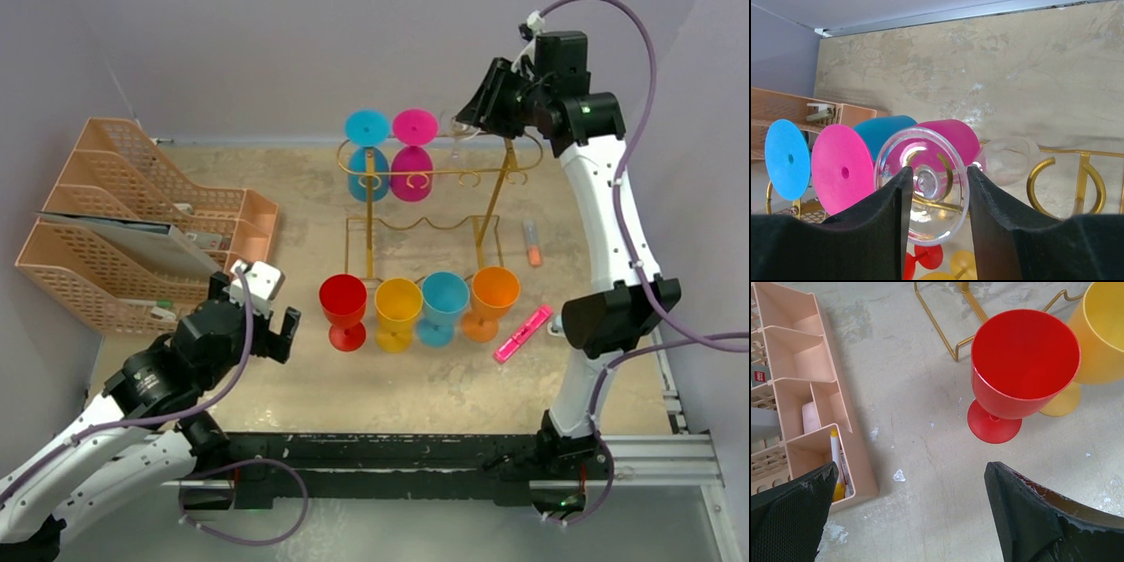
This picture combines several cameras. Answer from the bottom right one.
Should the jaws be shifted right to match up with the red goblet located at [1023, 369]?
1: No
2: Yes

2

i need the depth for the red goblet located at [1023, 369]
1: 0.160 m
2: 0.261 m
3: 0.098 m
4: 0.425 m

2

